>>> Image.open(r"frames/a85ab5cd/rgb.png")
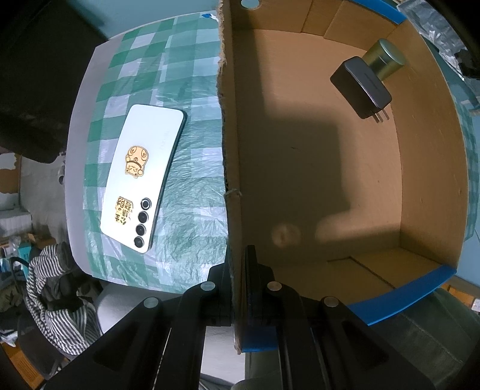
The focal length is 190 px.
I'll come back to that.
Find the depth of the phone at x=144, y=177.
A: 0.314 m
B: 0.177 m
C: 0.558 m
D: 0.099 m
B: 0.177 m

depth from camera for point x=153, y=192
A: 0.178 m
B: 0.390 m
A: 0.178 m

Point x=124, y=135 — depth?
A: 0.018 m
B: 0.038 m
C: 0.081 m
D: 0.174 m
D: 0.174 m

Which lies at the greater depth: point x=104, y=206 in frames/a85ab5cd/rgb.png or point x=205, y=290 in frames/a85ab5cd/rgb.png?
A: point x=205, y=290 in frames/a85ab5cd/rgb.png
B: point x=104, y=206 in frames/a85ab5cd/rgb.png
B: point x=104, y=206 in frames/a85ab5cd/rgb.png

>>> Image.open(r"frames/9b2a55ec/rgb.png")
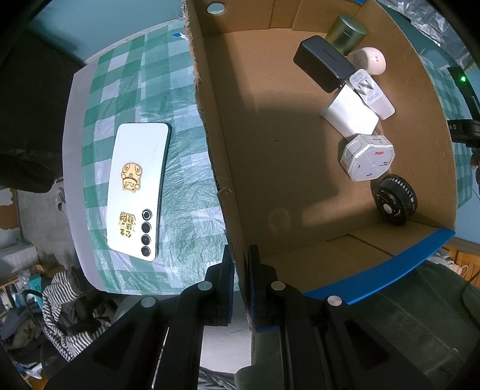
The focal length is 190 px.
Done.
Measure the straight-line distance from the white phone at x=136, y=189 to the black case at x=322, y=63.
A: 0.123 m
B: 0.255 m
B: 0.255 m

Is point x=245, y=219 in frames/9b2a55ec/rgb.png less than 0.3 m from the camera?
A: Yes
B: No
A: Yes

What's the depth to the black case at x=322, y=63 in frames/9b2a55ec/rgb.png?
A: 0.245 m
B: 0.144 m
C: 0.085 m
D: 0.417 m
B: 0.144 m

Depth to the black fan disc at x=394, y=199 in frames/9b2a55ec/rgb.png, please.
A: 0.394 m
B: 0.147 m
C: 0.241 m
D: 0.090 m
B: 0.147 m

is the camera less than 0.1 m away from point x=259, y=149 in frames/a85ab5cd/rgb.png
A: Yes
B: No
B: No

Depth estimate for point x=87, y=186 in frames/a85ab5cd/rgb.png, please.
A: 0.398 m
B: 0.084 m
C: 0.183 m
C: 0.183 m

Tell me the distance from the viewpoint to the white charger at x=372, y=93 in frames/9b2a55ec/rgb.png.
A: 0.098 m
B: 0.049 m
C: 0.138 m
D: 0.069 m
C: 0.138 m

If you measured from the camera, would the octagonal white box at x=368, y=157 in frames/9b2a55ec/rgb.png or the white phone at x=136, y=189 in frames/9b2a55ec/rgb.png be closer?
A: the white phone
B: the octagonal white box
B: the octagonal white box

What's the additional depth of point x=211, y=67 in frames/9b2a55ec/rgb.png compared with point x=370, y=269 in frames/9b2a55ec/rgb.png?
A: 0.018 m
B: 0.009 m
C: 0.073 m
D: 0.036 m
C: 0.073 m

